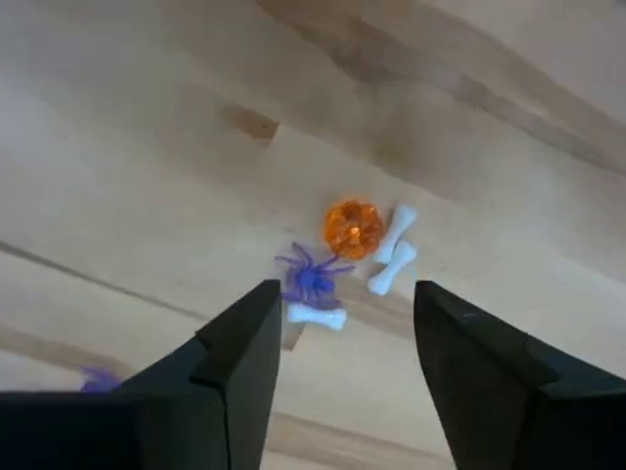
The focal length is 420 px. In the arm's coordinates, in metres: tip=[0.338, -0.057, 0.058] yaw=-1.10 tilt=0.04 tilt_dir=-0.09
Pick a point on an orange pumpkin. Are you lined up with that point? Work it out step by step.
Orange pumpkin: pixel (352, 226)
Spot straight below the gripper: (339, 228)
Error right in the picture ≈ 0.006 m
Error up in the picture ≈ 0.000 m
Picture right, in the arm's axes = (cos(yaw), sin(yaw)) = (cos(-1.10), sin(-1.10)) = (0.454, -0.891)
Picture up, in the arm's axes = (-sin(yaw), cos(yaw)) = (0.891, 0.454)
Move = error right · picture right + error up · picture up = 0.006 · (0.454, -0.891) + 0.000 · (0.891, 0.454) = (0.003, -0.005) m
New position = tip + move = (0.338, -0.057) + (0.003, -0.005) = (0.341, -0.062) m
Distance to move = √(0.003² + (-0.005)²) = 0.006 m
Lined up (within 0.02 m)? 0.006 < 0.02, so yes
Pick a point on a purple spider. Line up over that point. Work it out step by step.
Purple spider: pixel (313, 277)
Spot straight below the gripper: (339, 228)
Error right in the picture ≈ -0.010 m
Error up in the picture ≈ -0.022 m
Picture right, in the arm's axes = (cos(yaw), sin(yaw)) = (cos(-1.10), sin(-1.10)) = (0.454, -0.891)
Picture up, in the arm's axes = (-sin(yaw), cos(yaw)) = (0.891, 0.454)
Move = error right · picture right + error up · picture up = -0.010 · (0.454, -0.891) + (-0.022) · (0.891, 0.454) = (-0.024, -0.001) m
New position = tip + move = (0.338, -0.057) + (-0.024, -0.001) = (0.314, -0.058) m
Distance to move = √((-0.024)² + (-0.001)²) = 0.024 m
Lined up before the move (within 0.02 m)? 0.024 ≥ 0.02, so no
